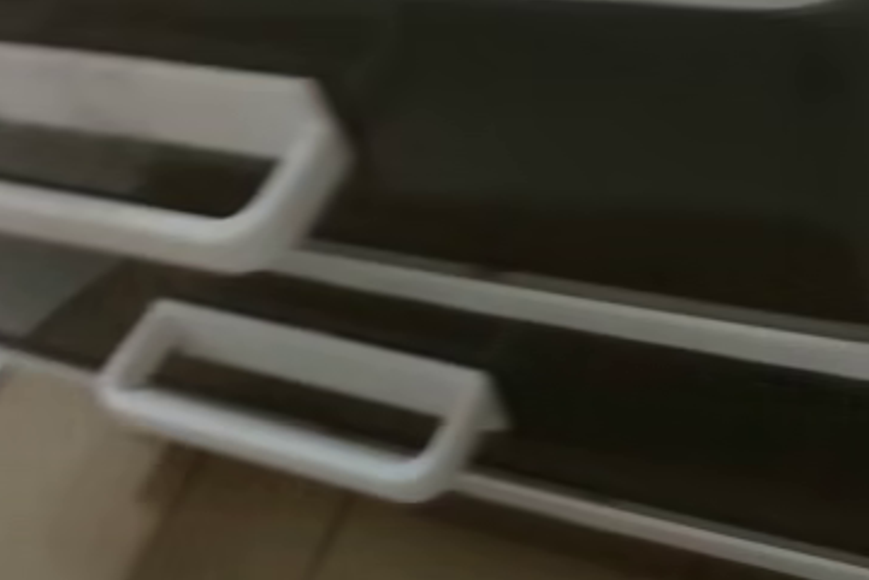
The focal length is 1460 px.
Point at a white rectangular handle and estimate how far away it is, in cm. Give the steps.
Position in the image: (451, 393)
Endpoints: (285, 470), (317, 332)
Span in the image = sqrt((317 - 285)^2 + (470 - 332)^2) = 142 px
Physical span ≈ 3.8 cm
Distance = focal length * physical span / span in the image = 1460 * 3.8 / 142 = 39.1 cm
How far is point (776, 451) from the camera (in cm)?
34.5
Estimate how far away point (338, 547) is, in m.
0.50
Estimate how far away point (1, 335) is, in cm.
48.4
